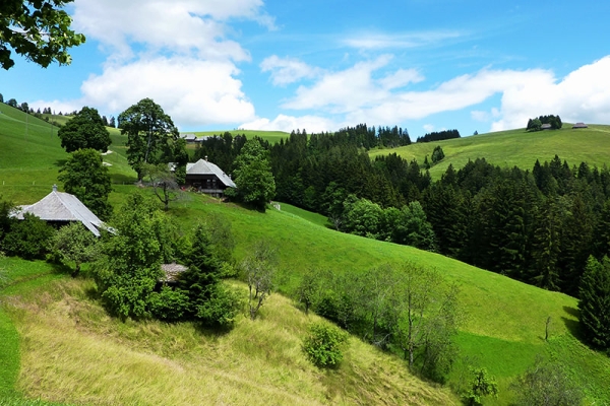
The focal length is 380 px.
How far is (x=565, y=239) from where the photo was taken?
209 ft

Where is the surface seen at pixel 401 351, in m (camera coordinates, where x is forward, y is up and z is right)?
(40.50, -16.01, 10.33)

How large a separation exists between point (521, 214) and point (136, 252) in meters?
64.2

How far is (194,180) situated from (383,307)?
5210cm

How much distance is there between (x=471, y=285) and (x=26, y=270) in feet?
170

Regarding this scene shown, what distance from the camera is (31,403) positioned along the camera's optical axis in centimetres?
1057

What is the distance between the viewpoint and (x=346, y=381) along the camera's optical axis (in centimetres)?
3278

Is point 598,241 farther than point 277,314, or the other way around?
point 598,241

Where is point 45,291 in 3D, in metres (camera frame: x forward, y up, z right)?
(27.95, -6.60, -19.27)

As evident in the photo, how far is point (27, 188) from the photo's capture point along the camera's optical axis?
54.6m

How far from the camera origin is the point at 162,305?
31.3 metres

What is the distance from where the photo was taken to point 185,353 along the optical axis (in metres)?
29.3

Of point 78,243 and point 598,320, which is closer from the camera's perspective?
point 78,243

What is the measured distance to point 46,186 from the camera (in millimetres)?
56531

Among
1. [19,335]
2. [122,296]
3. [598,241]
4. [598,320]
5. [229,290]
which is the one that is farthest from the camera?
[598,241]

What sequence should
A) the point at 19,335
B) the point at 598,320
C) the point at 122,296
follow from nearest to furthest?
the point at 19,335, the point at 122,296, the point at 598,320

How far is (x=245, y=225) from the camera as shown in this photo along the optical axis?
195 ft

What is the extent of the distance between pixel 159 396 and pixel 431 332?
27.3m

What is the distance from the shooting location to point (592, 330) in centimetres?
4600

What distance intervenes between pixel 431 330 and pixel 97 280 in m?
31.5

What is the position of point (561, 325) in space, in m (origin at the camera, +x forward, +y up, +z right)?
(47.75, -15.53, 32.54)

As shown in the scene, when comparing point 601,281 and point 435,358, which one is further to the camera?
point 601,281

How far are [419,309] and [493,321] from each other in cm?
1329
